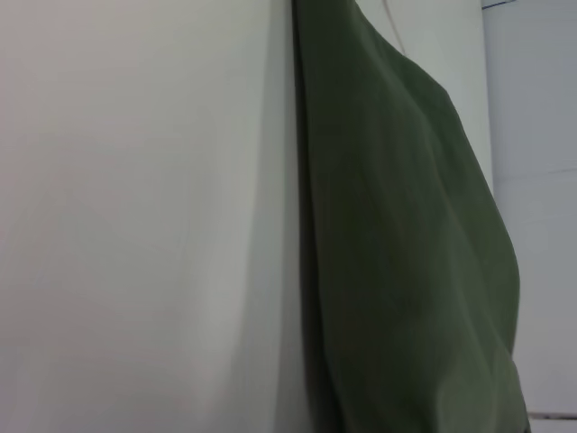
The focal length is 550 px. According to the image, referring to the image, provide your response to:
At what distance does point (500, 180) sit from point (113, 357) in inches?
35.64

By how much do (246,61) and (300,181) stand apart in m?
0.06

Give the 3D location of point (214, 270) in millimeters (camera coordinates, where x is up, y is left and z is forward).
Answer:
(-15, 20, 163)

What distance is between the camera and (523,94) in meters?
0.97

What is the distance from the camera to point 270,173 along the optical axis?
204 millimetres

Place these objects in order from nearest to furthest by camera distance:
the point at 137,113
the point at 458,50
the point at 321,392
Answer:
the point at 137,113
the point at 321,392
the point at 458,50

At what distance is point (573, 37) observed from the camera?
974mm

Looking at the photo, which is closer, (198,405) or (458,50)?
(198,405)

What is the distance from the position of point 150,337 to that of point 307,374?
0.09m

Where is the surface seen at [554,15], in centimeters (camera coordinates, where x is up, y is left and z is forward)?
(37.2, -49.4, 100.8)

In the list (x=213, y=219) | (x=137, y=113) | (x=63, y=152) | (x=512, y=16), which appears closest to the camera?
(x=63, y=152)

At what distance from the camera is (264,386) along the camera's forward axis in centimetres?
18.2

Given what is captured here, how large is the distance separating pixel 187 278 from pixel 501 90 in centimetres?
97.7

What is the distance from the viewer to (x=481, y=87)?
0.92 meters

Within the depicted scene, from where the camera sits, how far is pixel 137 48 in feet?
0.47

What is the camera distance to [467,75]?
765mm

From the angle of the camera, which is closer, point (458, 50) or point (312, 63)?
point (312, 63)

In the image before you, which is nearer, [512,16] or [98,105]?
[98,105]

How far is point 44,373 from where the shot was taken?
108mm

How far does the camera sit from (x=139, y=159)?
5.49 inches

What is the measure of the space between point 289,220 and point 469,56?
698 mm

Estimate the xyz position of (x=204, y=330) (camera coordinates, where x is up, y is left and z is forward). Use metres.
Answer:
(-0.031, 0.022, 0.155)

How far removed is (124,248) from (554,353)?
0.80m
